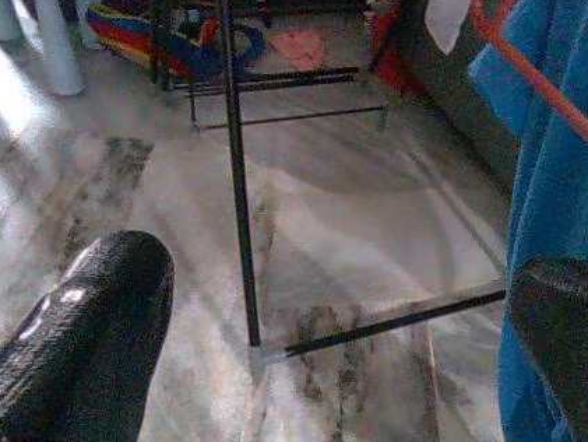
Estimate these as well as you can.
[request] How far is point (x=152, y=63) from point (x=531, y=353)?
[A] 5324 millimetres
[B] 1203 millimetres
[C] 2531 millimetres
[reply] B
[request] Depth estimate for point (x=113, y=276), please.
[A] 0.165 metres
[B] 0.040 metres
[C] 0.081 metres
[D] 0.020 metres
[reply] C
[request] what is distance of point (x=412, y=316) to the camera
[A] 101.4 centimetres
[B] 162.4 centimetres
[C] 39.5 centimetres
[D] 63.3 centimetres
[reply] A
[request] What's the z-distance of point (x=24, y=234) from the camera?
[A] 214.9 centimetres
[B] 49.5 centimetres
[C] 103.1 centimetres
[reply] C
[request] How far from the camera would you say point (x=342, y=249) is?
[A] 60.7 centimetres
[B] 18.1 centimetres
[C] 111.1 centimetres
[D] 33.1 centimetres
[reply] C
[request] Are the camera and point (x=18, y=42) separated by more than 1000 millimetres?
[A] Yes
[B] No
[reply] A
